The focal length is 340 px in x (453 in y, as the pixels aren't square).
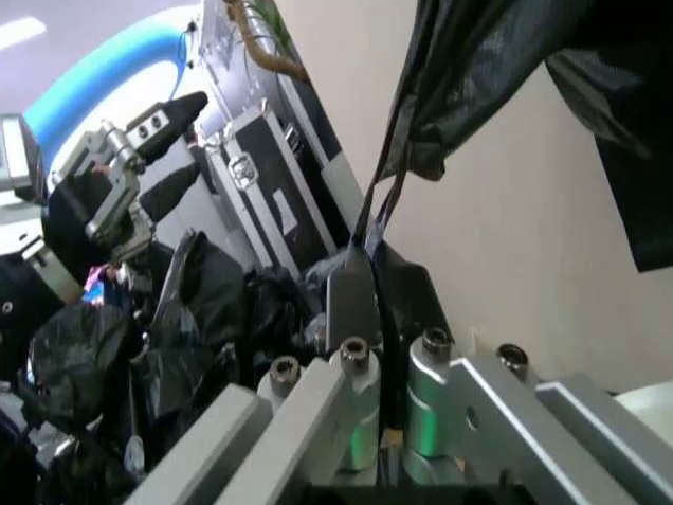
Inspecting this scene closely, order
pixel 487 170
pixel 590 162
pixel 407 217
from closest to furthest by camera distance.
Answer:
1. pixel 590 162
2. pixel 487 170
3. pixel 407 217

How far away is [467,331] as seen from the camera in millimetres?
660

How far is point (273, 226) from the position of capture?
3.716 ft

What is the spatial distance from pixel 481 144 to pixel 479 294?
211mm

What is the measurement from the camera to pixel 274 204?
3.757 ft

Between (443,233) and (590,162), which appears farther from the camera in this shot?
(443,233)

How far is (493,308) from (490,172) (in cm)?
19.4

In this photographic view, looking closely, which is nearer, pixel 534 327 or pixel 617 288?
pixel 617 288

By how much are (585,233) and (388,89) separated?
317 mm

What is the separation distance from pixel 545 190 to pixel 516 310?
0.17 meters

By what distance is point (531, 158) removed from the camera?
1.381 feet

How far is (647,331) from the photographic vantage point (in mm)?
399

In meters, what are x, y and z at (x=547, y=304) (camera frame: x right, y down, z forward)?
(0.302, 0.056, 0.490)

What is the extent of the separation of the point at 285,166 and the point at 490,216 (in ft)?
2.62

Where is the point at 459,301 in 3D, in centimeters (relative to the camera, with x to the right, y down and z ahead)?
(22.9, 6.8, 63.9)

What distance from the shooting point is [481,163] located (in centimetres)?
48.0

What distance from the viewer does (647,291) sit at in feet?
1.25

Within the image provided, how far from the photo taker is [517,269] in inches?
19.99

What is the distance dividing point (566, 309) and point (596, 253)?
85 mm

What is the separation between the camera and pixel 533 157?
41.9cm

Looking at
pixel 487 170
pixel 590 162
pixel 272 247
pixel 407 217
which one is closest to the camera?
pixel 590 162

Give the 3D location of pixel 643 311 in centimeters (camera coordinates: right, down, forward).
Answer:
(35.2, 5.1, 39.2)

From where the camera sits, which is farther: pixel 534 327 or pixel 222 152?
pixel 222 152
